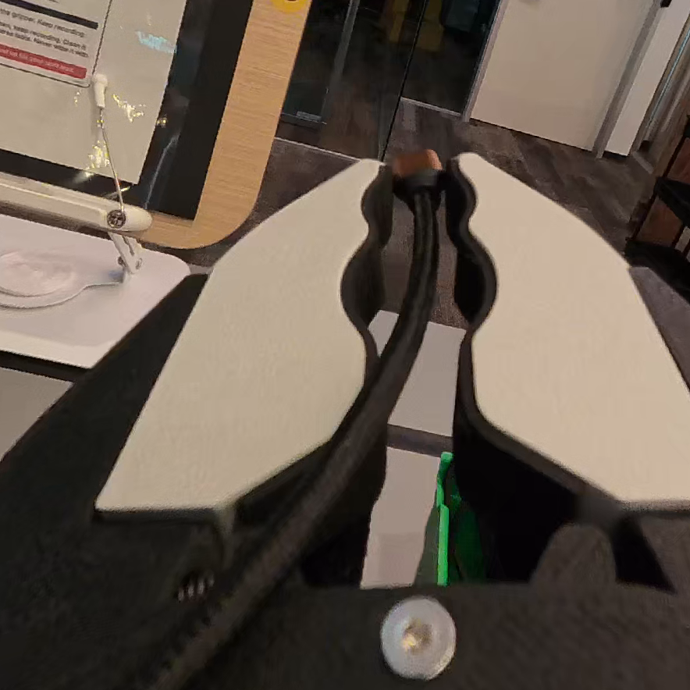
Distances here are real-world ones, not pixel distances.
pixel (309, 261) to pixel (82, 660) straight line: 5.6 cm
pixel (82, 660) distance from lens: 6.0 cm
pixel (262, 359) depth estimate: 8.5 cm
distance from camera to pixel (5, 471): 7.8 cm
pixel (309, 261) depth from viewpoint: 9.9 cm
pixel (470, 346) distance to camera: 8.3 cm
